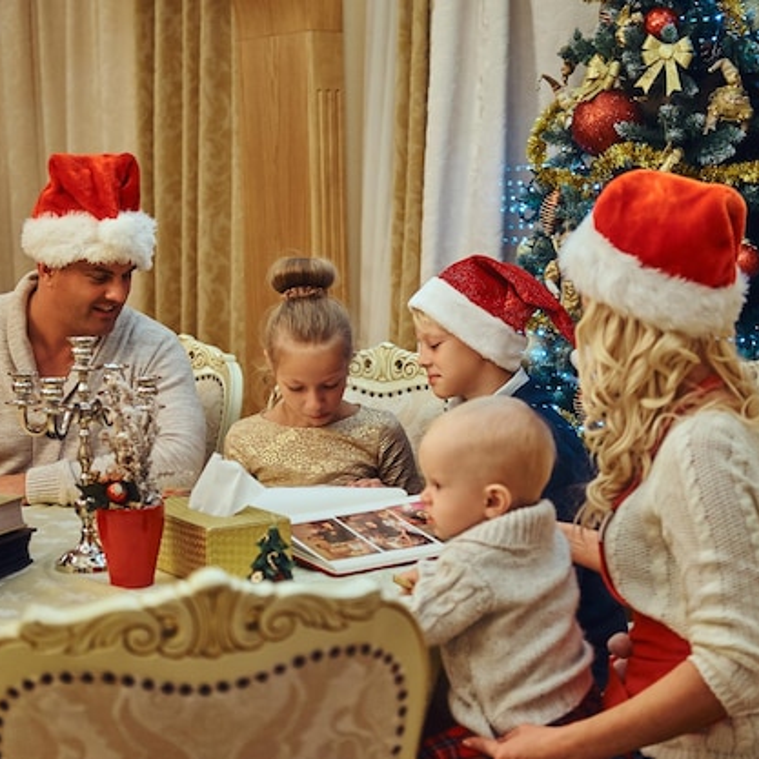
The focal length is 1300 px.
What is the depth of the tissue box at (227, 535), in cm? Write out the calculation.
Opposite edges: (162, 535), (292, 550)
Real size ≈ 20.4 cm
Apparent size = √((292 − 162)² + (550 − 535)²) = 131 px
Depth = focal length × real size ÷ apparent size = 1300 × 20.4 ÷ 131 = 202.4 cm
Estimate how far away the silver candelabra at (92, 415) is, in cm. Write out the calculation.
Opposite edges: (34, 373), (92, 572)
Real size ≈ 34.3 cm
Apparent size = √((92 − 34)² + (572 − 373)²) = 207 px
Depth = focal length × real size ÷ apparent size = 1300 × 34.3 ÷ 207 = 215.4 cm
